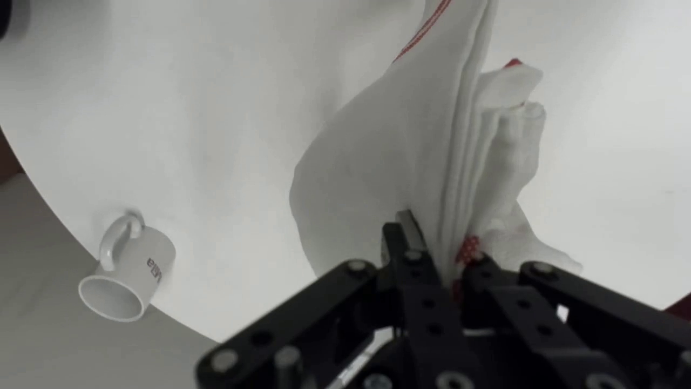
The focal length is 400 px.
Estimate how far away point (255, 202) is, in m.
0.507
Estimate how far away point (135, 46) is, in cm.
40.8
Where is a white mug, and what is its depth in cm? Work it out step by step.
Position in the image: (142, 262)
Endpoints: (99, 253), (158, 287)
Size in pixels = √((158 - 99)² + (287 - 253)²) = 68 px
True size ≈ 8.4 cm
Distance from the camera = focal length · true size / size in pixels = 400 · 8.4 / 68 = 49.4 cm
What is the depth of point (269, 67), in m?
0.405
